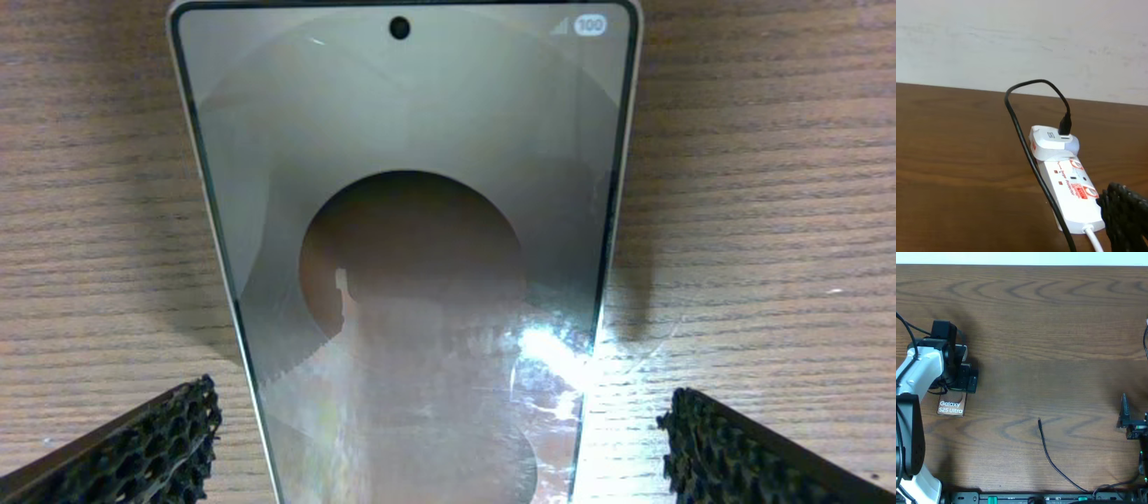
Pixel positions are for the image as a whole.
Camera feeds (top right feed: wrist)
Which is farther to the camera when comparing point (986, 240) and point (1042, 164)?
point (1042, 164)

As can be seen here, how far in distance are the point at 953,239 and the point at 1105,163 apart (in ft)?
0.994

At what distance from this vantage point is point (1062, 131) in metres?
0.375

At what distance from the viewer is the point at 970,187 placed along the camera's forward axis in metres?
0.312

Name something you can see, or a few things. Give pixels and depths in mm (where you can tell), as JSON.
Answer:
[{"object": "white adapter", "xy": [1052, 142], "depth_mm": 357}, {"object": "pale wall", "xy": [971, 35], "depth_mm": 530}, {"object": "socket", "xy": [1074, 186], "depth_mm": 329}, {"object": "white cord", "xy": [1094, 237]}]

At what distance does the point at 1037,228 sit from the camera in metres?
0.283

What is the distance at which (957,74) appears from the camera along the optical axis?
1.876ft

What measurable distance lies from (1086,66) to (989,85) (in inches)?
10.16

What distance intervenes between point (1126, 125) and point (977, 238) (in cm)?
46.8

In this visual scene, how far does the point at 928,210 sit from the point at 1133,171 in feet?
1.151

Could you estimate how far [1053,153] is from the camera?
35.7cm

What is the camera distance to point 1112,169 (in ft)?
1.397

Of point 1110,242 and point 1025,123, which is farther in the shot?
point 1025,123

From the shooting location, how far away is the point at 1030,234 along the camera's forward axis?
274 millimetres

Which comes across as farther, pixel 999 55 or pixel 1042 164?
pixel 999 55

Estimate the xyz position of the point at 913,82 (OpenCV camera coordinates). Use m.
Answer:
(-0.288, -0.114, 0.561)

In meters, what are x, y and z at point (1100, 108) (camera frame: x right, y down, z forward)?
(0.205, -0.046, 0.649)

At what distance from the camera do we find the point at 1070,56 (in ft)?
1.992
